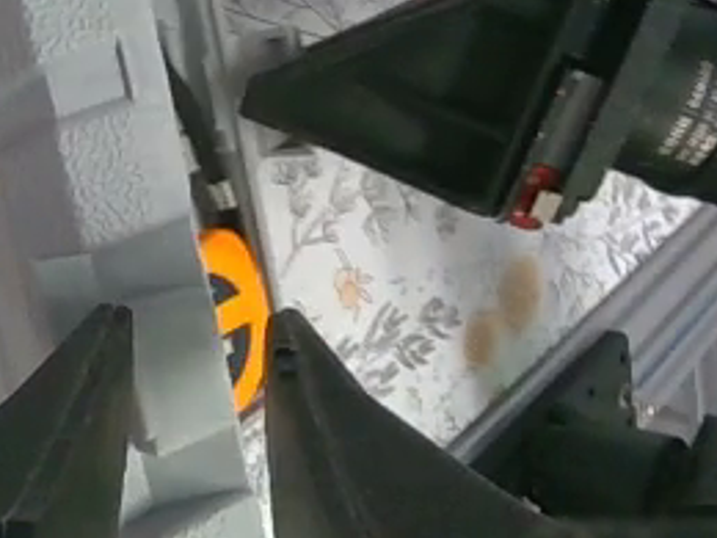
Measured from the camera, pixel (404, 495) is 8.5cm away.
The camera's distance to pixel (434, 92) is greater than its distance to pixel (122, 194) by 17.7cm.
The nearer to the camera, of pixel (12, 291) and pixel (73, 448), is pixel (73, 448).
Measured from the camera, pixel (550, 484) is 52.2cm away.
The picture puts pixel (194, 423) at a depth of 15.6cm.
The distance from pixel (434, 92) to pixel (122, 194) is 19.0cm.
